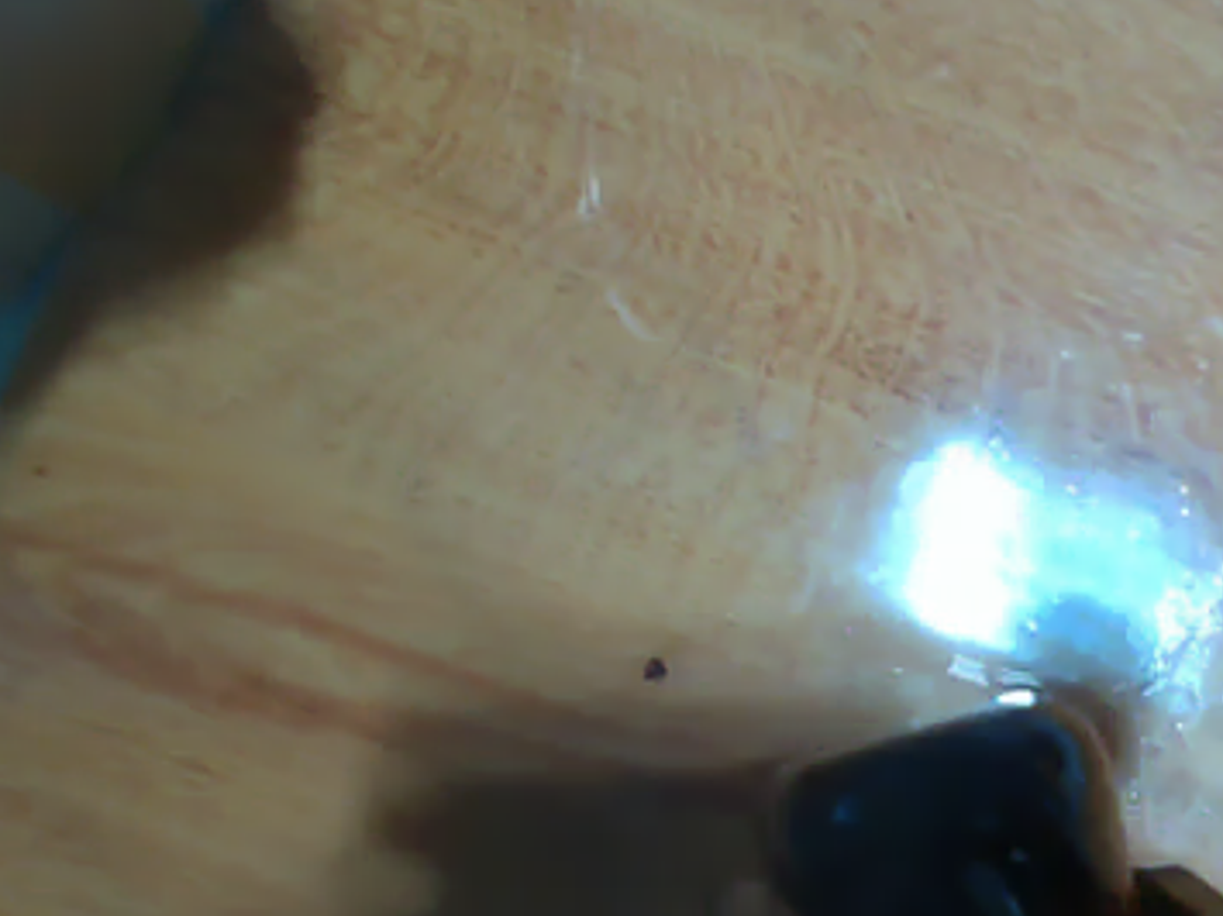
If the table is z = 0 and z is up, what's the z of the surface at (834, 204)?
It's 0.0 centimetres up.

